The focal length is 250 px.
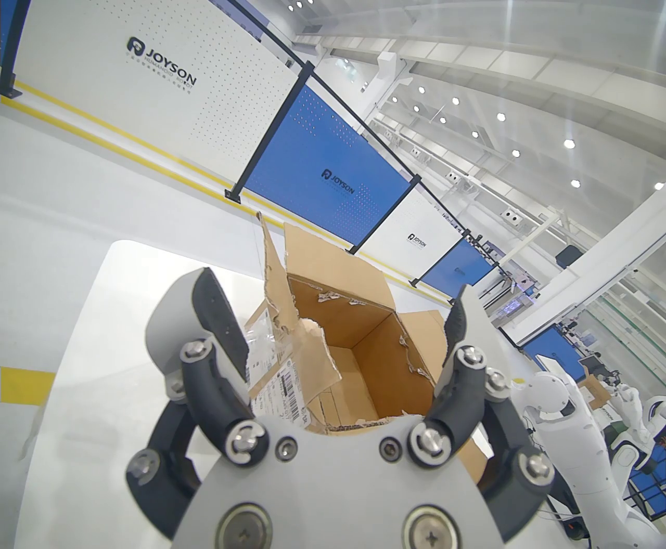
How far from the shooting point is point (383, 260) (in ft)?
10.691

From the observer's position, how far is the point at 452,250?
11.536ft

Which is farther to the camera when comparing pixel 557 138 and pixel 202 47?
pixel 557 138

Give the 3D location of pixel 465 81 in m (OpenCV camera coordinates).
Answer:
(3.676, -5.665, 6.937)

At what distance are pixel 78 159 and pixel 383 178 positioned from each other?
7.325 ft

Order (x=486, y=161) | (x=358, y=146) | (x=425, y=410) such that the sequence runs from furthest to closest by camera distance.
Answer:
(x=486, y=161) → (x=358, y=146) → (x=425, y=410)

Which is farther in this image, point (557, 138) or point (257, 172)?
point (557, 138)

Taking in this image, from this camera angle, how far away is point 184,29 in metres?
1.348

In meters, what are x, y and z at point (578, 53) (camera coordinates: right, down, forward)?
(5.211, -4.860, 4.615)

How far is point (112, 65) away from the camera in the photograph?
4.484 ft

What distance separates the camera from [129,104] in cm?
153.4

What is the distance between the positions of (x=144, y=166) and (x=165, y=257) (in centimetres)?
169.1

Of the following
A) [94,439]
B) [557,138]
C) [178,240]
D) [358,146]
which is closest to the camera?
[94,439]

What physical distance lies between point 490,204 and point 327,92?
696.6 centimetres

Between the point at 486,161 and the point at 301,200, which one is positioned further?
the point at 486,161

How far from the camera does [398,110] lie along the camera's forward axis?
854.9 centimetres

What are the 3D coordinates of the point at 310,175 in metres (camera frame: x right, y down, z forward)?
(-0.257, -0.886, 2.207)

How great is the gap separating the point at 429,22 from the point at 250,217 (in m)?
8.655

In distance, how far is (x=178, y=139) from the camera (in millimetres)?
1753

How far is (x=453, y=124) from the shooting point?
7.754m

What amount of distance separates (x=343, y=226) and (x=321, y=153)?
2.640 feet

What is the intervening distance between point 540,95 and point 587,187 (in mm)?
2724

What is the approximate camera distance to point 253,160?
1983 millimetres
